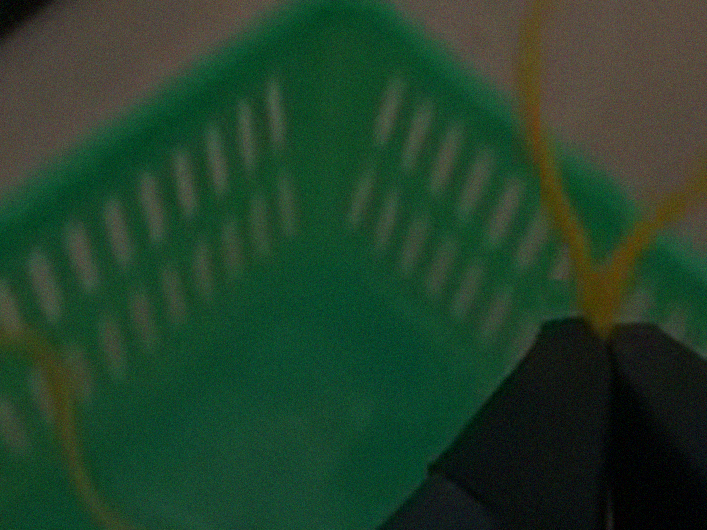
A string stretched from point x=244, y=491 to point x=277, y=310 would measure 36 millimeters.
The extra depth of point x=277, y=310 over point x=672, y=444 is 152 millimeters.
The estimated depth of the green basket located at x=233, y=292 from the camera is 227 millimeters.
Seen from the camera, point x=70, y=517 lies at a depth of 208 millimeters.
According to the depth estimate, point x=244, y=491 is 215 millimeters from the camera.
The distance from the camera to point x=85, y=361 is 207 millimeters.
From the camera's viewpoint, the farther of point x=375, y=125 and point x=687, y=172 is point x=687, y=172.
